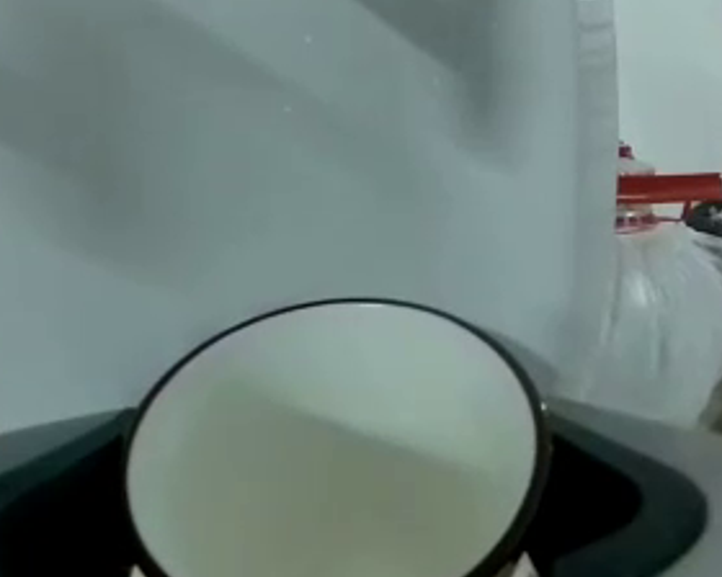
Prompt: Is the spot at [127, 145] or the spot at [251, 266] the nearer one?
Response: The spot at [127, 145], by the look of it.

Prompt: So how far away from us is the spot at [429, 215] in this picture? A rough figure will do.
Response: The depth is 11 centimeters.

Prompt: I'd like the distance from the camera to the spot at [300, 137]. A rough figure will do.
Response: It's about 9 centimeters away.

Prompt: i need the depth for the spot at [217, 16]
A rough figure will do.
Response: Somewhere near 7 centimeters.

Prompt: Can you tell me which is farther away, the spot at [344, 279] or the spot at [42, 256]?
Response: The spot at [344, 279] is farther.

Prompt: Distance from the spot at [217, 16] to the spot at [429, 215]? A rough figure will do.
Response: 7 centimeters or so.

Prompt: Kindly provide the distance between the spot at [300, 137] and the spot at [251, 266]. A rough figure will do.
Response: Straight line: 3 centimeters.

